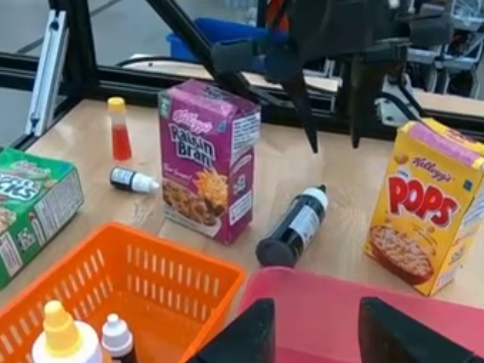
For the pink-purple Raisin Bran carton, the width is 77 millimeters.
Measured in 3D, the distance from the yellow-capped squeeze bottle at (69, 356) to the pink-purple Raisin Bran carton at (204, 157) is 205 millimeters.
The distance from the camera to the yellow-capped squeeze bottle is 196 millimeters.
Measured end to end, the pink-purple Raisin Bran carton is approximately 130 millimeters.
The depth of the pink-purple Raisin Bran carton is 364 millimeters.
